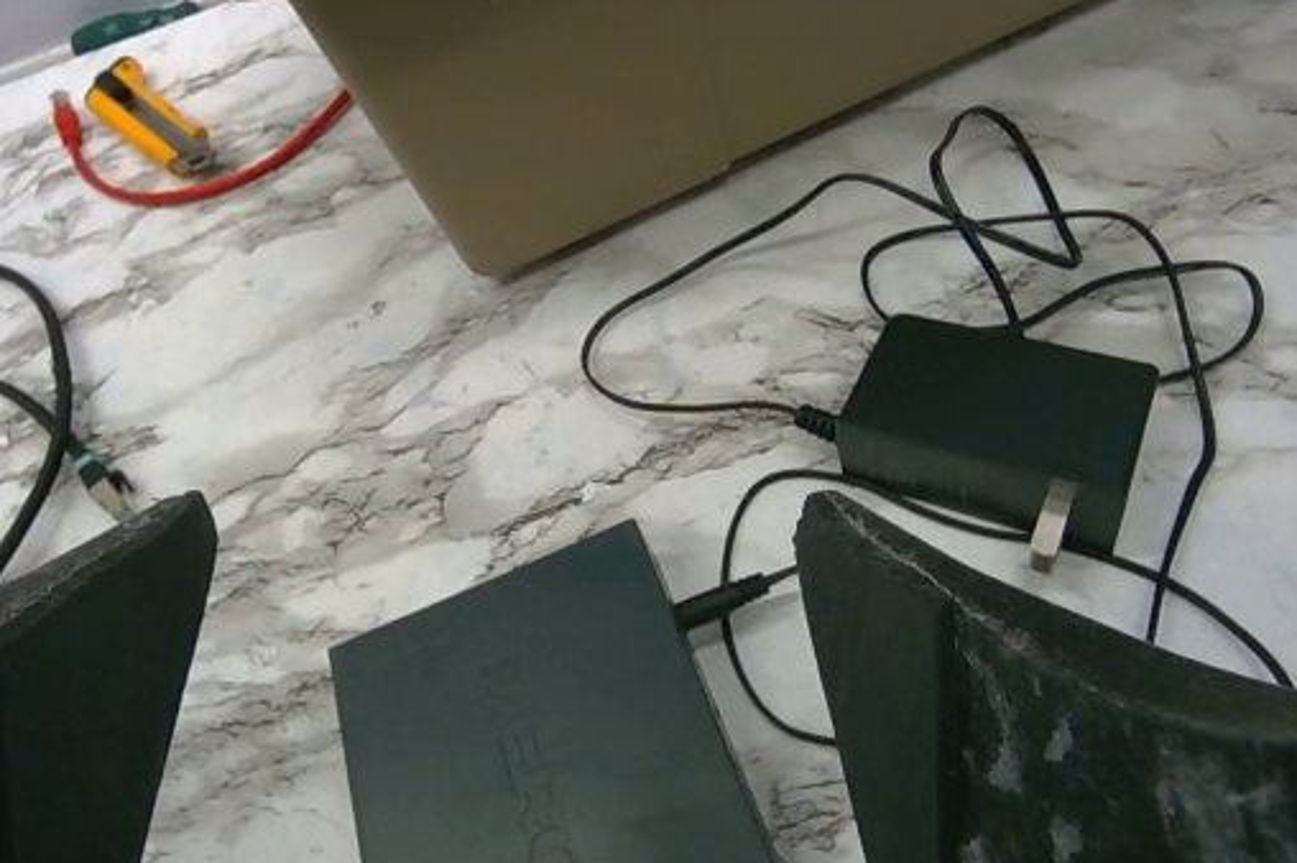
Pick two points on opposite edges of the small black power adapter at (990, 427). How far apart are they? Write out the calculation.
Real size ≈ 5.1 cm
Opposite edges: (969, 512), (1014, 334)
Size in pixels = √((1014 − 969)² + (512 − 334)²) = 184 px
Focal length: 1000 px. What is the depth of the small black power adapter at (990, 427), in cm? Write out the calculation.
Depth = focal length × real size ÷ size in pixels = 1000 × 5.1 ÷ 184 = 27.7 cm
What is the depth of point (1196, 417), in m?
0.276
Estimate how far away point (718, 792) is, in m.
0.240
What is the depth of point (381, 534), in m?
0.346
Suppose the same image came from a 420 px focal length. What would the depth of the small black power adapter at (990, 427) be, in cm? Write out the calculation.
Depth = focal length × real size ÷ size in pixels = 420 × 5.1 ÷ 184 = 11.6 cm
